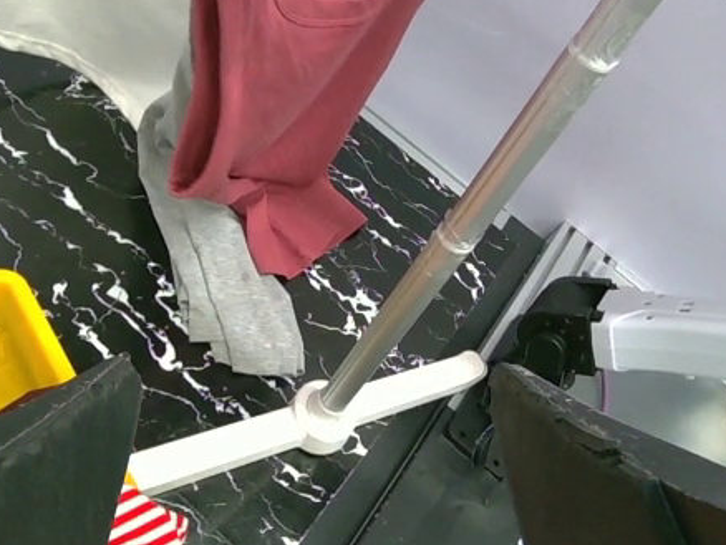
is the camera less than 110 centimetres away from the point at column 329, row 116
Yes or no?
yes

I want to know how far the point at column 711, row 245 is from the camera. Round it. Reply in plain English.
About 82 centimetres.

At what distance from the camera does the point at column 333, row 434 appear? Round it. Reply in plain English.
53 centimetres, roughly.

